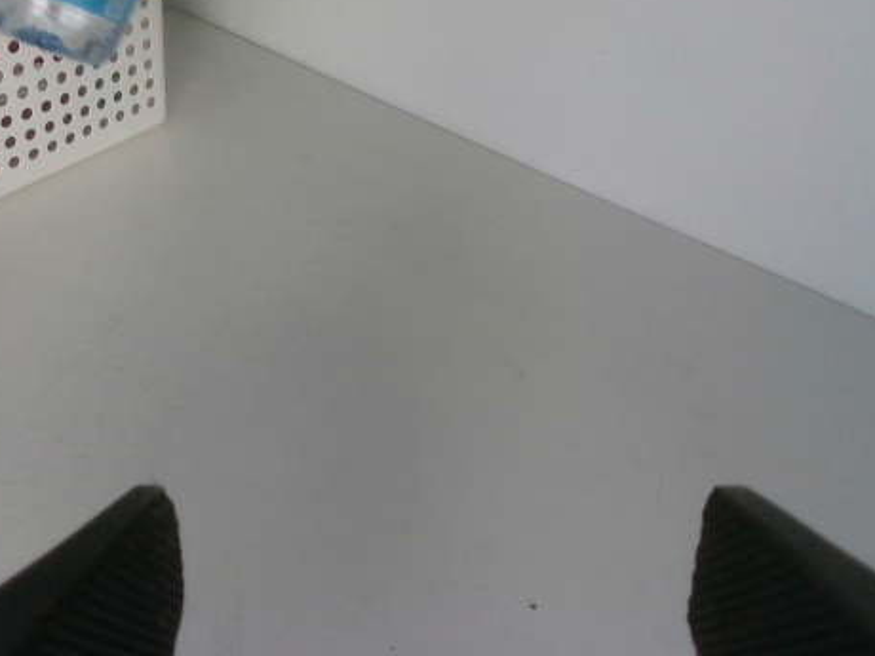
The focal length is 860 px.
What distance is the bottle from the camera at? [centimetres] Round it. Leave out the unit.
37
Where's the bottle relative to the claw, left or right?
left
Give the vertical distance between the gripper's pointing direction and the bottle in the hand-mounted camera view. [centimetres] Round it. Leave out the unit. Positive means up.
6
